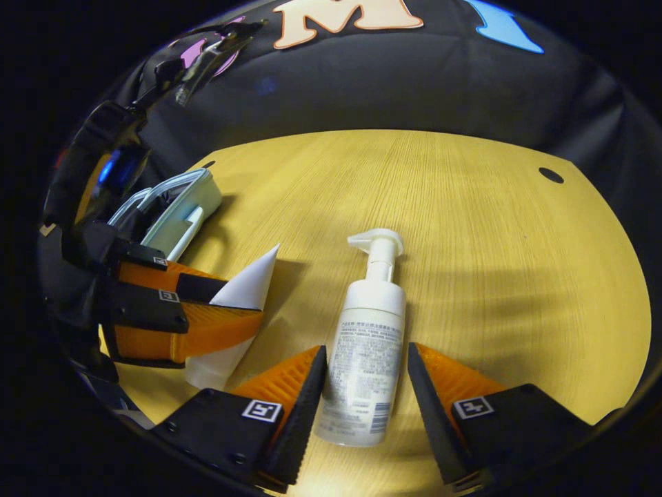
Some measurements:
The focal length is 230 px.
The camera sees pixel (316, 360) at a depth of 0.12 meters.
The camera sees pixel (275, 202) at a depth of 0.33 meters.
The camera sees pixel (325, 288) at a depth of 0.21 meters.
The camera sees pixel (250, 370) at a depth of 0.16 meters.
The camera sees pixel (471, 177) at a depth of 0.28 meters.
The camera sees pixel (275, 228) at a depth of 0.29 meters.
